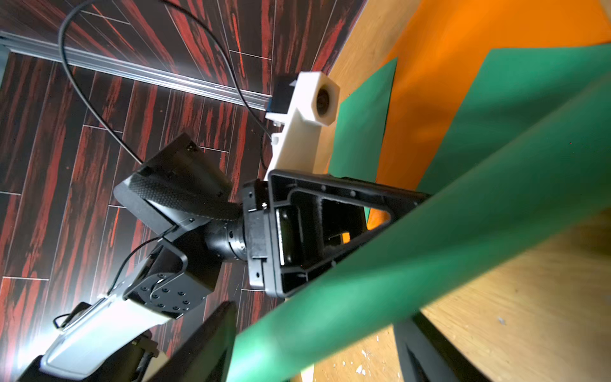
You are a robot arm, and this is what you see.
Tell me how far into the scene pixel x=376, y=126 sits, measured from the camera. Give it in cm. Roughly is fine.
The depth is 25cm.
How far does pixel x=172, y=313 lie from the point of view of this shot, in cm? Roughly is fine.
Estimated at 23cm.
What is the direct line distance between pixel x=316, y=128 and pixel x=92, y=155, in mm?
Just about 925mm.
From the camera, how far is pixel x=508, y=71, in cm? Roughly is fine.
Pixel x=508, y=71 sits about 11cm away.
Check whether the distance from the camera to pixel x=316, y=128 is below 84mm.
no
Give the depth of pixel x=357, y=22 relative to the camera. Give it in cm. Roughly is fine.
It's 37cm away.
